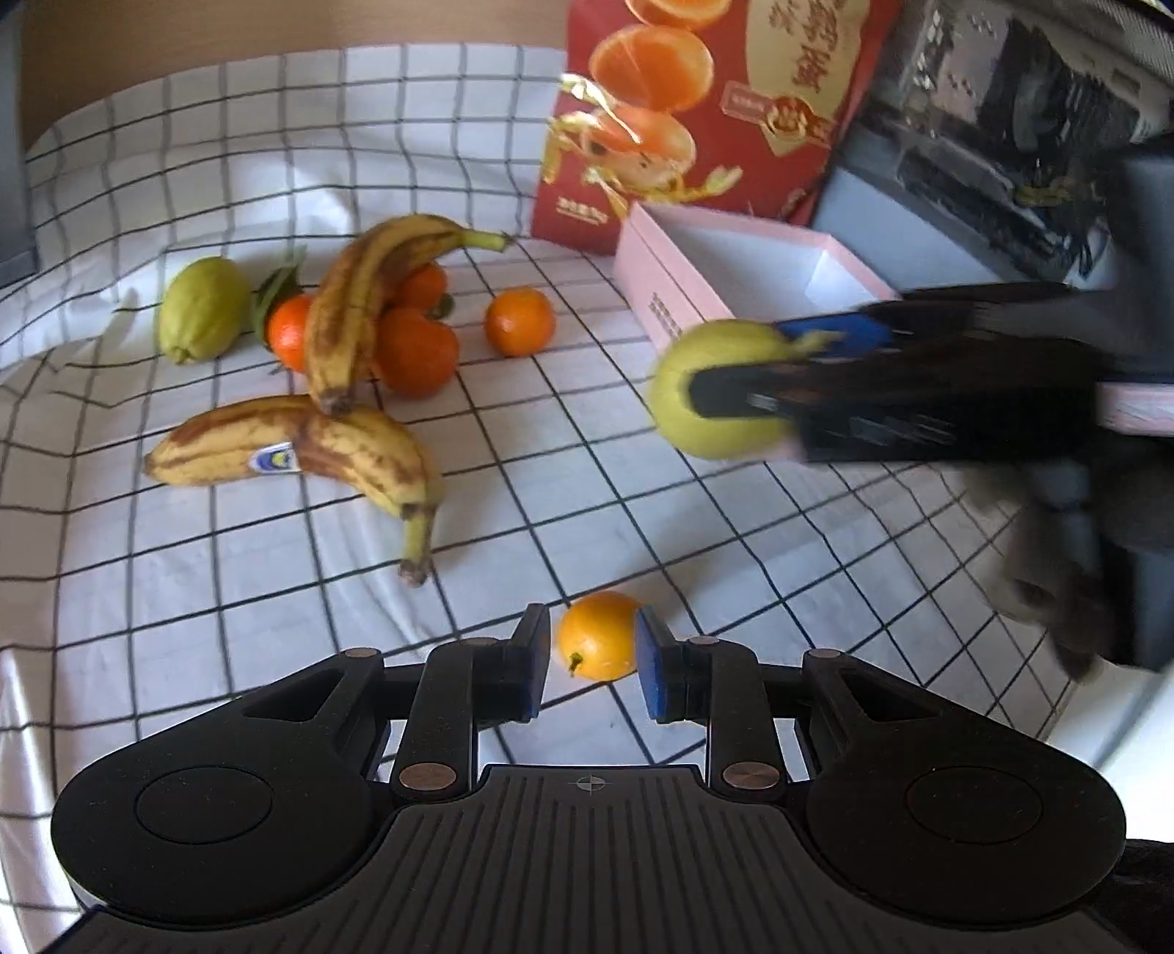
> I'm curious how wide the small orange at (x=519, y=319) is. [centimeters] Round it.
That'd be about 4 cm.
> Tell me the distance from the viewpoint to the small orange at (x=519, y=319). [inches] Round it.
12 in or so.
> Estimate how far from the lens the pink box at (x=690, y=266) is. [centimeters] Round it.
Roughly 29 cm.
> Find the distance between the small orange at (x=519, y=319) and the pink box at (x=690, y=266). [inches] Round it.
It comes to 4 in.
